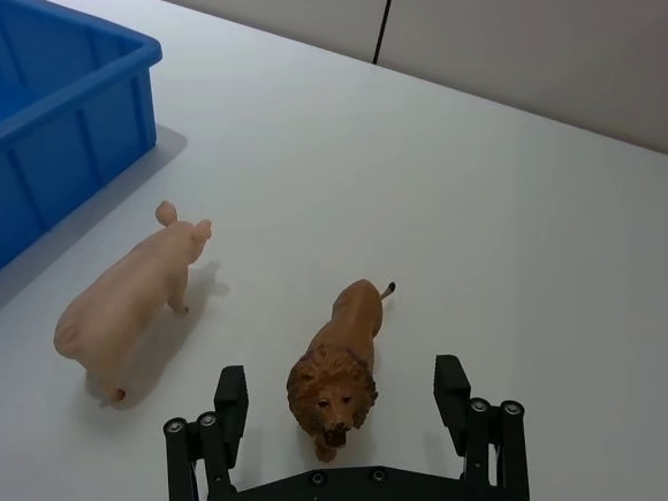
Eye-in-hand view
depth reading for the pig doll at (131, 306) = 17.9 centimeters
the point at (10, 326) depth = 21.0 centimeters
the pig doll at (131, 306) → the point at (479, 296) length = 19.3 centimeters
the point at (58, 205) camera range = 25.2 centimeters
